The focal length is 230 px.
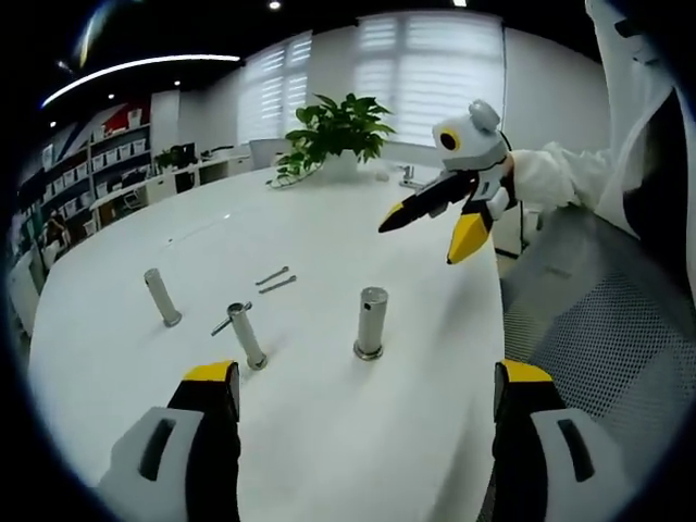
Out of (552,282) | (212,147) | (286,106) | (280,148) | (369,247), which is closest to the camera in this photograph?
(552,282)

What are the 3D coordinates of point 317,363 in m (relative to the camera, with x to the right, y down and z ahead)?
(-0.039, 0.084, 0.181)

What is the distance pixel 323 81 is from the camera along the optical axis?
7.169 ft

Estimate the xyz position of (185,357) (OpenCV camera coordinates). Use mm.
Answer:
(-169, 87, 158)

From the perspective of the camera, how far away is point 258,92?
264.2 cm

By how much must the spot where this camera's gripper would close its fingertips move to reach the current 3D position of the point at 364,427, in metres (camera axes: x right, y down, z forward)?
(-0.002, 0.057, 0.018)

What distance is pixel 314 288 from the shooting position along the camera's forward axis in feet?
0.887

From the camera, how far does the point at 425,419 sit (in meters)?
0.140

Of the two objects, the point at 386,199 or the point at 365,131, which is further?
the point at 365,131

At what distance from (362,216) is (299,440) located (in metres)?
0.447

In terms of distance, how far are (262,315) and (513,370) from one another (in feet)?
0.738

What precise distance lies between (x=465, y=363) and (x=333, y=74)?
123.34 inches

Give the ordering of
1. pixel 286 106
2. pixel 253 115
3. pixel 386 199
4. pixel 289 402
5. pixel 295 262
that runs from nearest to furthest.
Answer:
pixel 289 402 < pixel 295 262 < pixel 386 199 < pixel 286 106 < pixel 253 115

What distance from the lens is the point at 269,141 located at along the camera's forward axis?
146.9cm

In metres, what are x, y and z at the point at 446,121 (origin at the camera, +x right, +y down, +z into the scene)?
(0.094, -0.161, 0.208)

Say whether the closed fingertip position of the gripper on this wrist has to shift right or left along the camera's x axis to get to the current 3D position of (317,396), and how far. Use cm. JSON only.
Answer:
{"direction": "left", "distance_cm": 3.8}

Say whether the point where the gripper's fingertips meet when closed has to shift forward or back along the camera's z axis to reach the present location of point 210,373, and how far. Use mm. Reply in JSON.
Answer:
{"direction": "back", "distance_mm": 37}

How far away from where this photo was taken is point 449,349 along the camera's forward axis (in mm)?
200

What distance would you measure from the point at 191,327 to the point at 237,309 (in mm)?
115

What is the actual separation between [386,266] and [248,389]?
23.7 centimetres

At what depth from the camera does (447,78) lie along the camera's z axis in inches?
64.87

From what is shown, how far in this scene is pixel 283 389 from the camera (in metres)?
0.155

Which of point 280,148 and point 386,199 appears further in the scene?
point 280,148

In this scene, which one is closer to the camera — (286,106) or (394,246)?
(394,246)

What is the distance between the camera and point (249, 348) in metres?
0.156

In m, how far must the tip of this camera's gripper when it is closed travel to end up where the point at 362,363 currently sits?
0.074

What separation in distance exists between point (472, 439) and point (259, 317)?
0.750ft
